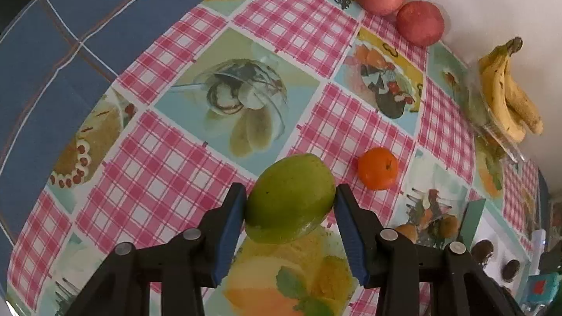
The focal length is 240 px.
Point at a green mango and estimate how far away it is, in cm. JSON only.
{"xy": [291, 198], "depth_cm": 10.1}
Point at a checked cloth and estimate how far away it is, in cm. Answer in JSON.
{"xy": [295, 23], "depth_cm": 25.5}
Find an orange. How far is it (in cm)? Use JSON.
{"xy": [377, 167], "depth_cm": 19.0}
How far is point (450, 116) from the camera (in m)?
0.28
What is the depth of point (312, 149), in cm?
20.9
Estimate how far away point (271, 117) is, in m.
0.21
